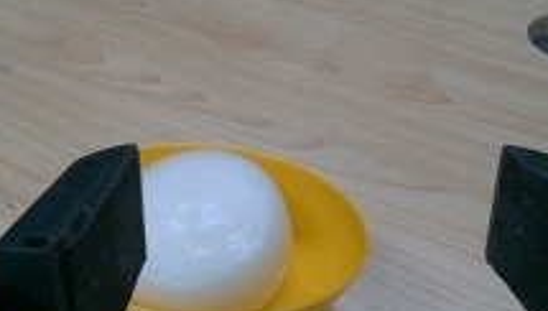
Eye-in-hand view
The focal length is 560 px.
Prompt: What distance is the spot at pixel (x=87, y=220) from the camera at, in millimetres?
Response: About 76 millimetres.

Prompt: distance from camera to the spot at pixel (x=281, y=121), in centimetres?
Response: That's 31.5 centimetres.

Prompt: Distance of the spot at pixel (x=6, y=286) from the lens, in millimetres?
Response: The camera is 68 millimetres from the spot at pixel (x=6, y=286).

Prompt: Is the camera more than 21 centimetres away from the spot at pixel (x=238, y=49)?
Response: yes

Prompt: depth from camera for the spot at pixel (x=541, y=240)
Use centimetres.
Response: 8.6 centimetres or so.

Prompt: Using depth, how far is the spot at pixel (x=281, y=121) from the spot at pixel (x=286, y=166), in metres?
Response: I'd say 0.099 metres.

